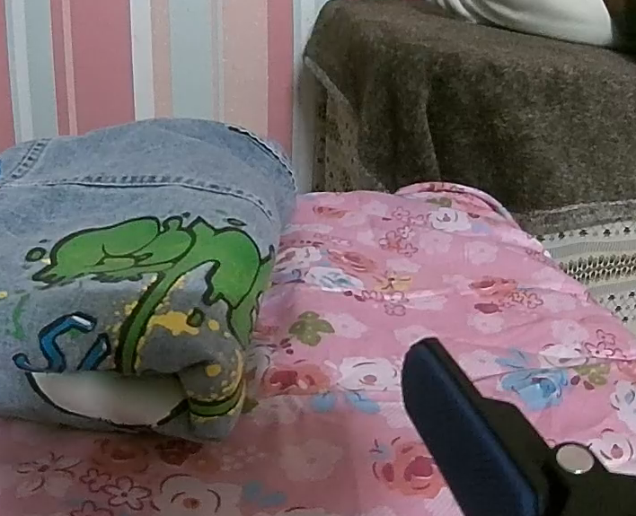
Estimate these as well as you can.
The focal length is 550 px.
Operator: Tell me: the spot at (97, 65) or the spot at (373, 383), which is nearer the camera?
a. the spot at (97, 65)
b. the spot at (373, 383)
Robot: b.
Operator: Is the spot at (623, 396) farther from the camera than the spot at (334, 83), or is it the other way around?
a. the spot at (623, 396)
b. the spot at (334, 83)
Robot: b.
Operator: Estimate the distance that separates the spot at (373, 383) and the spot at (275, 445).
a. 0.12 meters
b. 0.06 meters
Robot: b.
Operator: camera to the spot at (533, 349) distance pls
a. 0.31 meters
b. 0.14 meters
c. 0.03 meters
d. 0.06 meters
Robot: a.
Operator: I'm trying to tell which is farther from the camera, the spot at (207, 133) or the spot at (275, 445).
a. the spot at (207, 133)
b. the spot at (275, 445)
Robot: a.
